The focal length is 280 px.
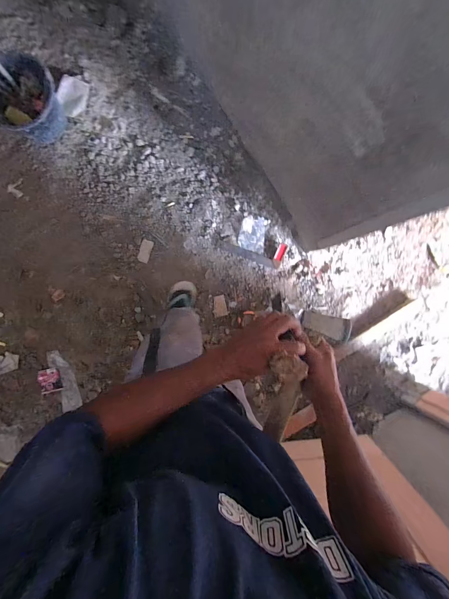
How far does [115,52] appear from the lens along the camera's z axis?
1.266 m

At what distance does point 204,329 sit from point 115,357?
0.451 m

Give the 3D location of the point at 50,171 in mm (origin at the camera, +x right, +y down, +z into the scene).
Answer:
(-791, -583, 1293)

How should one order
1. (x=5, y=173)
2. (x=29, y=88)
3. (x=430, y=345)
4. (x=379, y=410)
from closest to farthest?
(x=29, y=88) → (x=5, y=173) → (x=379, y=410) → (x=430, y=345)

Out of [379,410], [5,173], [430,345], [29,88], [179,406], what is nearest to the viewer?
[179,406]

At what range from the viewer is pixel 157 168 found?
52.50 inches

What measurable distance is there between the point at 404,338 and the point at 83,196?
186.6 cm

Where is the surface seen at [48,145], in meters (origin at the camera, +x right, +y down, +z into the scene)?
(-0.786, -0.684, 1.269)

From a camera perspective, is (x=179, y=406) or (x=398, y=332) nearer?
(x=179, y=406)

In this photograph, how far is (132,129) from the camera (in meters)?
1.310

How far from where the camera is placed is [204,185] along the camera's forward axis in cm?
134.5

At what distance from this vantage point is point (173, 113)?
1.322m

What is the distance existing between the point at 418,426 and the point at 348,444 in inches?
51.14

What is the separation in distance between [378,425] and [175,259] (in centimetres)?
139.0

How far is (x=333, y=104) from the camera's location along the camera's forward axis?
0.707 m

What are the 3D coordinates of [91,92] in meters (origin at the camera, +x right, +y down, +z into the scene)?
(-0.591, -0.924, 1.271)

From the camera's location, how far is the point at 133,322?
1.386 meters

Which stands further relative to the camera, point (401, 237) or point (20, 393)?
point (401, 237)

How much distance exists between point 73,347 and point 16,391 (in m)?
0.332

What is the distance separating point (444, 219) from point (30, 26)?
2262 mm

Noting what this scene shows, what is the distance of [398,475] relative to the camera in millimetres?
1139

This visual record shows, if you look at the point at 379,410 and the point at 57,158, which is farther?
the point at 379,410

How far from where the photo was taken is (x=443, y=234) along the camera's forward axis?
1.675 metres
